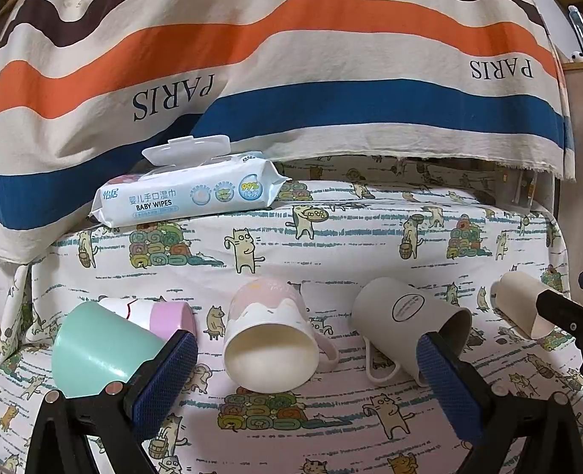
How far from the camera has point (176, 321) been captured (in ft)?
0.76

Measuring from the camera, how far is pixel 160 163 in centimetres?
28.7

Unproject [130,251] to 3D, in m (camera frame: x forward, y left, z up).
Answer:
(0.255, 0.182, -0.013)

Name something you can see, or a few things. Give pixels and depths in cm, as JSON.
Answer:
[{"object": "small pink-and-white cup", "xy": [154, 315], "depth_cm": 23.1}, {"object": "mint cup", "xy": [94, 351], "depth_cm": 13.1}, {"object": "pink-and-white mug", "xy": [270, 339], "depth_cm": 22.3}, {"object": "cream cup", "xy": [521, 305], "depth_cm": 24.8}, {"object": "grey mug", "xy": [413, 326], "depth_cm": 19.8}]

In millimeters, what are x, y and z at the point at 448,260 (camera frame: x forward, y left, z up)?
(312, -215, -29)

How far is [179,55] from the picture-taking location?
0.755 ft

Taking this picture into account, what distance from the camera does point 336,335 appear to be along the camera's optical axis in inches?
11.72

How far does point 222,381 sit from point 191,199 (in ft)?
0.60

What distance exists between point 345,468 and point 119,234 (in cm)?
31.0

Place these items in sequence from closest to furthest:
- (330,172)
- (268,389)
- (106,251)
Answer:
(268,389) → (106,251) → (330,172)

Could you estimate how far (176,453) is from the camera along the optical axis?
13.2 centimetres

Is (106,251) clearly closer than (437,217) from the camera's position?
Yes

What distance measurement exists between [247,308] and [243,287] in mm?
51

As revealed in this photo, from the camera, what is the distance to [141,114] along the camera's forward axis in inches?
9.36

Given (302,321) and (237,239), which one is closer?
(302,321)

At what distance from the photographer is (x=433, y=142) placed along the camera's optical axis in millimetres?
309

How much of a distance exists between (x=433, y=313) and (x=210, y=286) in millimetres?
232

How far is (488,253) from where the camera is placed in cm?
32.3
